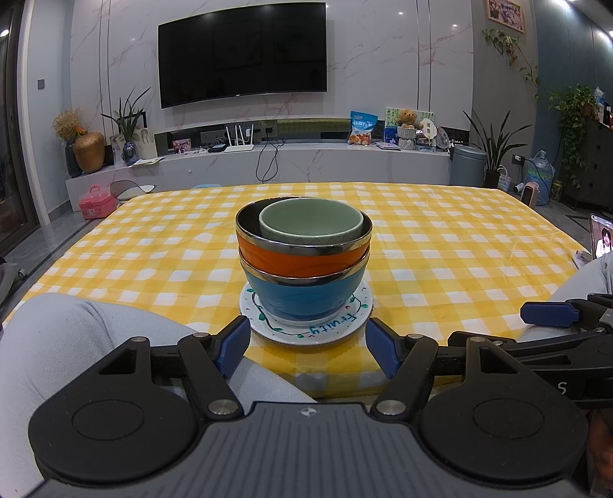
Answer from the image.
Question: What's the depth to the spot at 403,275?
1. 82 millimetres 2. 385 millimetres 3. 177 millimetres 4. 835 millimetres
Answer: 2

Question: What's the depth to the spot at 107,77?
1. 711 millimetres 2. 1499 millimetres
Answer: 2

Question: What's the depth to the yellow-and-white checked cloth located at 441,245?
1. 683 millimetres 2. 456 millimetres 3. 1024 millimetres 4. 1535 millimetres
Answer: 2

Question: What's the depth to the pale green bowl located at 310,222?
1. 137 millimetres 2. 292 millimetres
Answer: 2

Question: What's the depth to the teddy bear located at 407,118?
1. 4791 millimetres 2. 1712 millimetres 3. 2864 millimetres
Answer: 2

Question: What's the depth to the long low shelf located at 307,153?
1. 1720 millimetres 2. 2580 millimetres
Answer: 1

